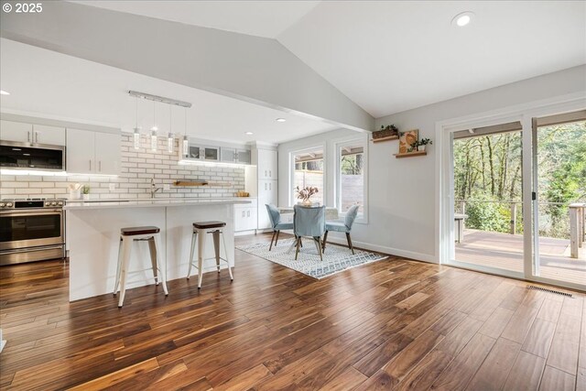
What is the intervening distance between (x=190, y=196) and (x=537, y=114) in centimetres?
579

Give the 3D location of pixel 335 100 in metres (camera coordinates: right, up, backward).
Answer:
(0.61, 1.37, -3.71)

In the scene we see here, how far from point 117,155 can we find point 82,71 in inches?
86.6

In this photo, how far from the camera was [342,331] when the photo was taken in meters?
1.94

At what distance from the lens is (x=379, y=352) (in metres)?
1.70

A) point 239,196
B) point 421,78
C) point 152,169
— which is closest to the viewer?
point 421,78

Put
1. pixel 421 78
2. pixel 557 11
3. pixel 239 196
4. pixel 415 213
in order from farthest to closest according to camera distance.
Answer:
pixel 239 196 > pixel 415 213 > pixel 421 78 > pixel 557 11

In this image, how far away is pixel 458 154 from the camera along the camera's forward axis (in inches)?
150

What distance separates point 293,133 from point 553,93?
384 cm

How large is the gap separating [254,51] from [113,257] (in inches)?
103

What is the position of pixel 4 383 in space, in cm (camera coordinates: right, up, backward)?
(-160, -104, -142)

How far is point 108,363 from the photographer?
159cm

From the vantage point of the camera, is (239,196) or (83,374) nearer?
(83,374)

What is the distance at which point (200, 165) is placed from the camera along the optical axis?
5770mm

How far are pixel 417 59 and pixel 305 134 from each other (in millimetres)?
2818

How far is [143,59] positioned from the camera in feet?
6.75

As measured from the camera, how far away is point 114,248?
2.68 metres

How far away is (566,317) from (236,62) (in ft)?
12.2

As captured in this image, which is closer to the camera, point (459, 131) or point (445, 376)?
point (445, 376)

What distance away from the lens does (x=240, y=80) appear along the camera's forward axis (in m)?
2.62

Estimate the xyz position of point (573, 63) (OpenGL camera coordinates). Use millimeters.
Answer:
(2874, 1350, -2629)

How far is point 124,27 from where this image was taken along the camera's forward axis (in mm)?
1983
